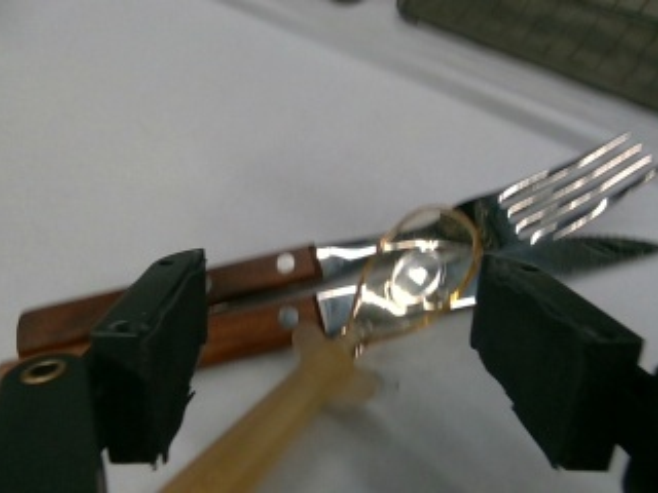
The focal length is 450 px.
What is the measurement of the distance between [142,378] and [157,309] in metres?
0.012

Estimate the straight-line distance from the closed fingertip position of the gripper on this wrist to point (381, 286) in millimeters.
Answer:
26

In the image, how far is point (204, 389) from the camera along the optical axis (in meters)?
0.128

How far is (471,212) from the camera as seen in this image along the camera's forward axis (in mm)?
151

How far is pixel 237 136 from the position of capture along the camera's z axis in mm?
180

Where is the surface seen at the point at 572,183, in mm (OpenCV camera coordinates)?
(81, -21, 155)

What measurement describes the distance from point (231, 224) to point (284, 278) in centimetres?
3.4

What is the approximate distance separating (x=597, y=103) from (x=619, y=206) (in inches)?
1.90

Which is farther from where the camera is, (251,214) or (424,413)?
(251,214)

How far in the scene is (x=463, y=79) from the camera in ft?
0.620

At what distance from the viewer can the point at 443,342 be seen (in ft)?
0.436

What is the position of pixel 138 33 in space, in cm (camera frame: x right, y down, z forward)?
(-9.8, -10.9, 22.2)

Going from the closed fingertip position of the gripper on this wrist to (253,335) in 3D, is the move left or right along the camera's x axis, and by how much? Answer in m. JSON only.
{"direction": "left", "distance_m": 0.022}

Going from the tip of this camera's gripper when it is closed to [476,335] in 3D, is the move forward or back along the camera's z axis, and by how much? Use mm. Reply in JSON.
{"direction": "back", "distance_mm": 17}

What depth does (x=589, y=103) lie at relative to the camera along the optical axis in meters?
0.178

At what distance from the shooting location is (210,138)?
18.0 cm

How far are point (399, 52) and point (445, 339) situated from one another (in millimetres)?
131

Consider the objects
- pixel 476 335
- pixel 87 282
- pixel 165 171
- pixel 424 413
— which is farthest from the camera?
pixel 165 171

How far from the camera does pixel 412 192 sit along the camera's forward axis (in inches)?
6.33

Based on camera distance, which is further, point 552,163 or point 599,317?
point 552,163

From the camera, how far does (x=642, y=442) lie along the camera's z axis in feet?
0.202

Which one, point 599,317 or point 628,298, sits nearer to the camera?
point 599,317

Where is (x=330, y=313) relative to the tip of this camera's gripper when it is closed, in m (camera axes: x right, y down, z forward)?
(0.000, 0.013, 0.019)

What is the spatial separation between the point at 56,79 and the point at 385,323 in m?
0.199

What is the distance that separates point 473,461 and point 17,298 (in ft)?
0.500

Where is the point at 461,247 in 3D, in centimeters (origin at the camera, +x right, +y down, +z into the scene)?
(3.9, 0.0, 13.5)

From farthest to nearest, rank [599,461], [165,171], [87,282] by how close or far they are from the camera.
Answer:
[165,171], [87,282], [599,461]
